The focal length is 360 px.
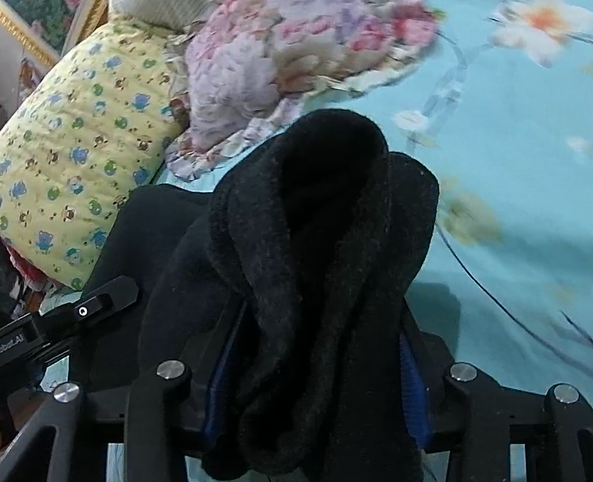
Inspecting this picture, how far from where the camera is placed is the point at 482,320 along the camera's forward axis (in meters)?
0.168

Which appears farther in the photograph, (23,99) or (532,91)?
(23,99)

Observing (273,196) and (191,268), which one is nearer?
(273,196)

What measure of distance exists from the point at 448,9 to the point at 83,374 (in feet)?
1.561

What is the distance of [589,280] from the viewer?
0.432 feet

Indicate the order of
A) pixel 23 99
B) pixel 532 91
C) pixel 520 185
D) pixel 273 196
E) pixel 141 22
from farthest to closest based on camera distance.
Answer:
pixel 23 99, pixel 141 22, pixel 532 91, pixel 520 185, pixel 273 196

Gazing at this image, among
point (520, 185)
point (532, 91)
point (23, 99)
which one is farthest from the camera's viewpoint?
point (23, 99)

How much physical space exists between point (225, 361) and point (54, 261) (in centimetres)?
58.7

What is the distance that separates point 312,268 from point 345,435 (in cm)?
5.1

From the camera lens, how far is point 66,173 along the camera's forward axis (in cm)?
54.5

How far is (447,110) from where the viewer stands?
0.269 m

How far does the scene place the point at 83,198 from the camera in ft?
1.808

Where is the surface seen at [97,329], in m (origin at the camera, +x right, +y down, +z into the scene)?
(-0.129, 0.059, 0.203)

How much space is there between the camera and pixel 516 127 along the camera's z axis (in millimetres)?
212

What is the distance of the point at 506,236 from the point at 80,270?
2.076ft

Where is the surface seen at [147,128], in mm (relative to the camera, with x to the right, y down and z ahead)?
(-273, -198, 590)

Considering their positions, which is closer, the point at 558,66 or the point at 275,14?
the point at 558,66

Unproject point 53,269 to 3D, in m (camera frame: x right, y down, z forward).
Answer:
(-0.420, 0.059, 0.519)

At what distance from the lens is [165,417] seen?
0.065 metres

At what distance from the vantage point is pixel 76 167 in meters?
0.552

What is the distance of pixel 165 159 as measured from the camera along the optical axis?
59.6 centimetres

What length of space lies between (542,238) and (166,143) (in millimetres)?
613

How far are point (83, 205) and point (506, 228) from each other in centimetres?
61.8
